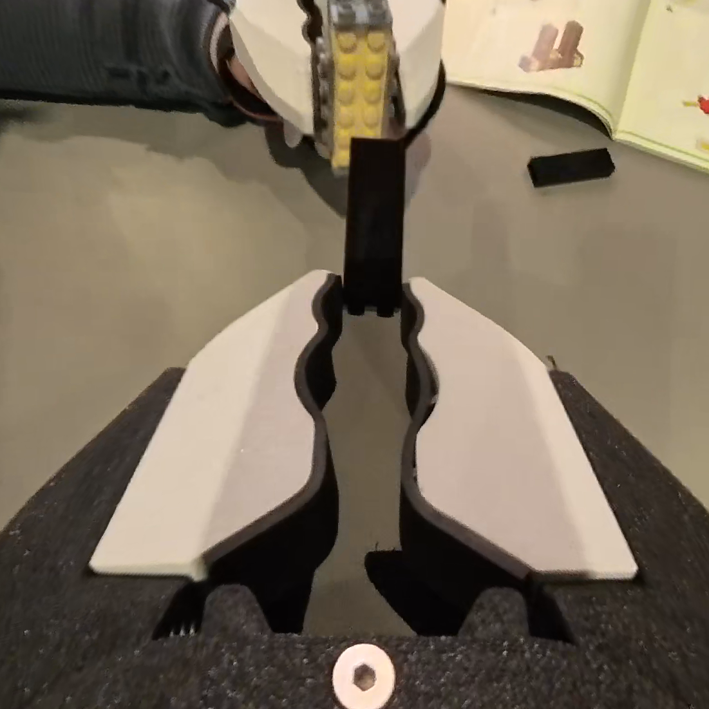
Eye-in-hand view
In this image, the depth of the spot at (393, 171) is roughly 14 cm.
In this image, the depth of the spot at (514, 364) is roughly 10 cm.
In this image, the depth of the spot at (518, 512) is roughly 7 cm.
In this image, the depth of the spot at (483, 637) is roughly 6 cm.
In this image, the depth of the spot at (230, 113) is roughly 30 cm.
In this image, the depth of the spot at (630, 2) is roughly 32 cm.
